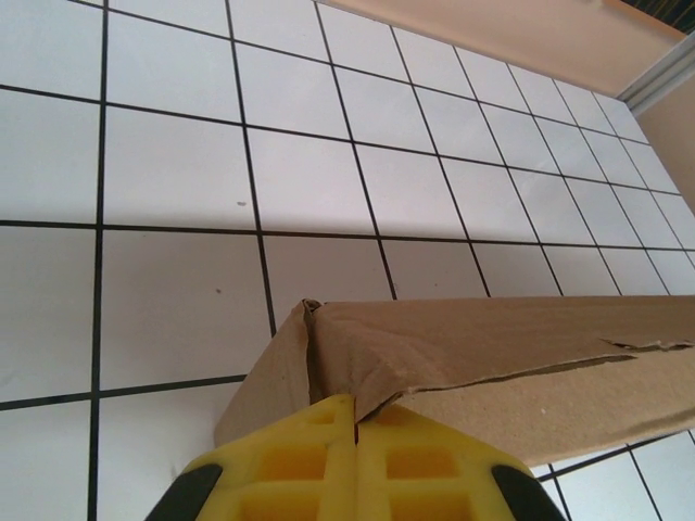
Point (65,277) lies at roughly 23.7 cm from the camera.
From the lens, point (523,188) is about 48.1 cm away.
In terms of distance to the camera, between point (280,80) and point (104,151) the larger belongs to point (280,80).
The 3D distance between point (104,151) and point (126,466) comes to 19.5 cm.
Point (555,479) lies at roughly 31.7 cm from the camera.
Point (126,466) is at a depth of 21.0 cm.
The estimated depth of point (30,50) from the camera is 29.2 cm.
